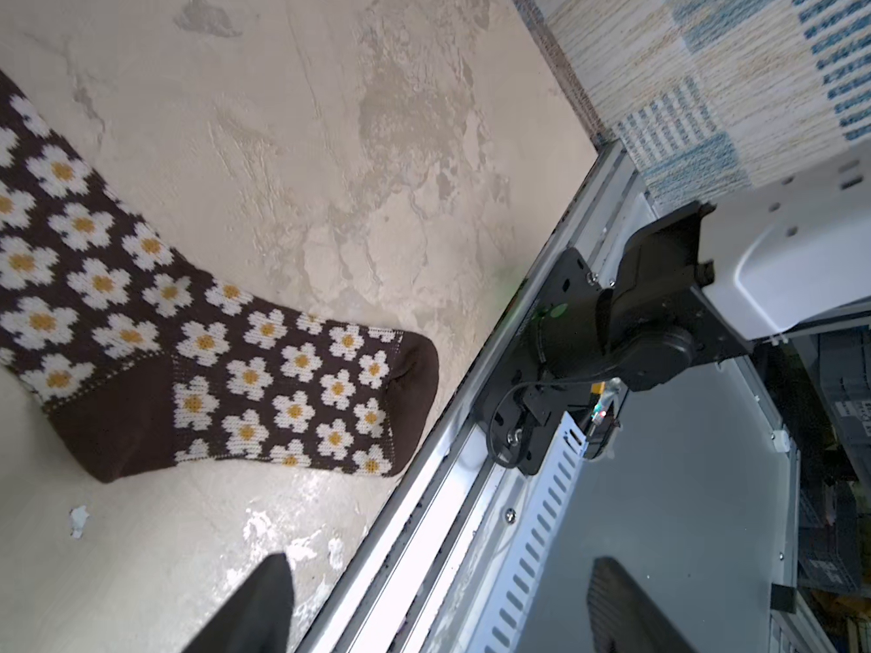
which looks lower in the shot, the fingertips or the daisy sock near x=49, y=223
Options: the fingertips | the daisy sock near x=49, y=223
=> the fingertips
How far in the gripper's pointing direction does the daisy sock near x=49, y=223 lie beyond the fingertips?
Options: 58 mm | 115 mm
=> 115 mm
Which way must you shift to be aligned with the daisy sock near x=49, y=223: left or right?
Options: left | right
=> left
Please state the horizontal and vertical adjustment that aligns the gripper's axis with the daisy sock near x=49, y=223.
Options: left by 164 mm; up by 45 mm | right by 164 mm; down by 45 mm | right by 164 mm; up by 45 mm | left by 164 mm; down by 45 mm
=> left by 164 mm; up by 45 mm
